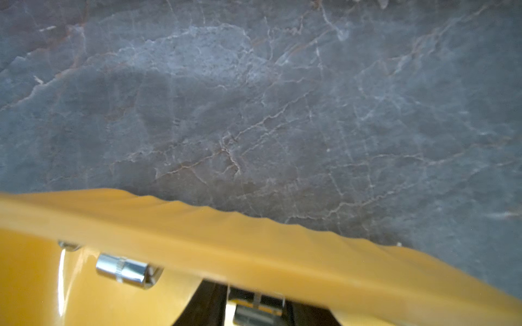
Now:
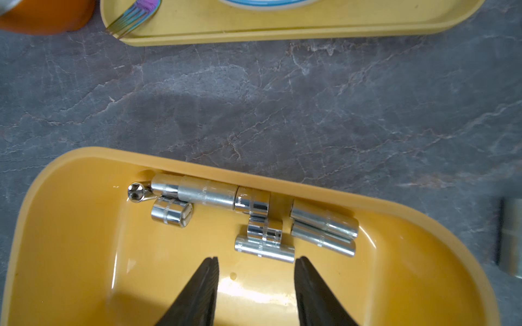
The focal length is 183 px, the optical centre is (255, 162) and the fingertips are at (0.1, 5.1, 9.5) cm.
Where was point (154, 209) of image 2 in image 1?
[101, 258]
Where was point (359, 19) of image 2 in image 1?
out of view
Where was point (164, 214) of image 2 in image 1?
[118, 267]
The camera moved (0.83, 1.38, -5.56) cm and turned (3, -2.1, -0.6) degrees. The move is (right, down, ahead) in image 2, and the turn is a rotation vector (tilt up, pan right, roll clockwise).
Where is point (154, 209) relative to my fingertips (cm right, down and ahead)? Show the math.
Match in image 1: (101, 258)
Lens distortion: small
Corrected for the turn = (101, 258) rotated by (-3, 2.1, 0.6) degrees = (107, 266)
Parallax in y = 266 - 209 = 57 px
Pixels from centre = 266 - 162 = 104 px
Depth = (focal length * move down - pixels from centre * move ahead) / parallax = (183 * 1.38 - 104 * (-5.56)) / 57 = (252.54 - (-578.24)) / 57 = 830.78 / 57 = 14.6 cm
Right of the camera ≈ -8.1 cm
Down from the camera ≈ 3.5 cm
Offset = (right, down, depth) - fingertips = (-8.1, 3.5, 14.6) - (0.1, 5.1, 9.5) = (-8.2, -1.6, 5.1) cm
Between the fingers? no
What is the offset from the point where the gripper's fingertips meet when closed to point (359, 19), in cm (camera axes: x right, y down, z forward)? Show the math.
Match in image 1: out of view, so can't triangulate
Depth ≈ 14.4 cm
Right of the camera ≈ 8.2 cm
Down from the camera ≈ -10.6 cm
Offset = (right, down, depth) - fingertips = (8.2, -10.6, 14.4) - (0.1, 5.1, 9.5) = (8.1, -15.7, 4.9) cm
Between the fingers? no
